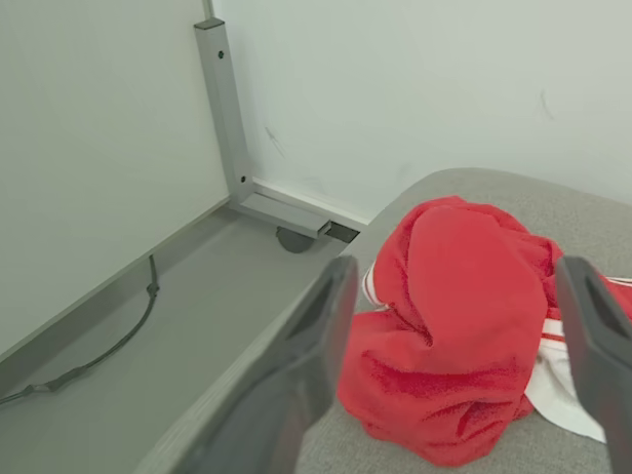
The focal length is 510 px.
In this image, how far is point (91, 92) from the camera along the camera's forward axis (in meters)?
0.677

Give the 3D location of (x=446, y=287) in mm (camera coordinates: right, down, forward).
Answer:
(66, 26, 252)

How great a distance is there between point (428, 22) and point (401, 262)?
0.429 meters

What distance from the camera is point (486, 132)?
62.9 cm

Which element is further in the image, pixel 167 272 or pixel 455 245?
pixel 167 272

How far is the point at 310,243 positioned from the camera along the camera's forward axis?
0.923 meters

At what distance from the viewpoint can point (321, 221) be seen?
0.879 m

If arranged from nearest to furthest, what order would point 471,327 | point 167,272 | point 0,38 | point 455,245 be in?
point 471,327 < point 455,245 < point 0,38 < point 167,272

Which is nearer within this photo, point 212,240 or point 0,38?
point 0,38

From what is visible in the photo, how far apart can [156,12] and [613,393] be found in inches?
29.37

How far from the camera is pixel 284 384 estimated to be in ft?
0.264

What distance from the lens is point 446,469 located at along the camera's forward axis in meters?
0.252

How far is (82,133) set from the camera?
0.690 metres

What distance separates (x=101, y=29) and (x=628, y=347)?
2.323 ft

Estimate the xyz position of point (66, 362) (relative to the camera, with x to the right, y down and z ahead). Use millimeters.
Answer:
(-341, 176, 810)

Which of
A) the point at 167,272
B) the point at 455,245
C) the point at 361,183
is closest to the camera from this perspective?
the point at 455,245

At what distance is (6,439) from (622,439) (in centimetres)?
79.9

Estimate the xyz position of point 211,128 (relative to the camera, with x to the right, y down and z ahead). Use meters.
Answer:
(-0.158, -0.171, 0.846)

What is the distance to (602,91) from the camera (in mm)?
509

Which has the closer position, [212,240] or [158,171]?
[158,171]

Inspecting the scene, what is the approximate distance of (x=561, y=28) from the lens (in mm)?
505

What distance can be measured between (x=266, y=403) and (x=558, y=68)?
0.576 meters

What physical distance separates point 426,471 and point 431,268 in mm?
104
